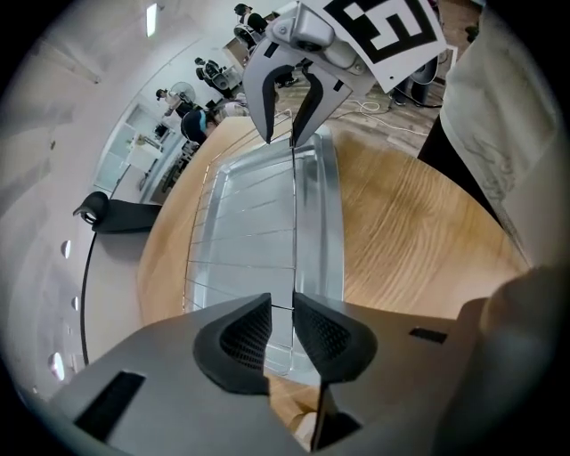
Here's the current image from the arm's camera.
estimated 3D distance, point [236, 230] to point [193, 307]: 14.5 cm
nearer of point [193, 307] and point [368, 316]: Point [368, 316]
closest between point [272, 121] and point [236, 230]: Point [272, 121]
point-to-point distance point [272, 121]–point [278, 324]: 21.8 cm
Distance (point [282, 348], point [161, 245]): 41.0 cm
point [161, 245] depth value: 31.3 cm
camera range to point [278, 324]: 12.6 cm
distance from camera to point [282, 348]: 11.2 cm
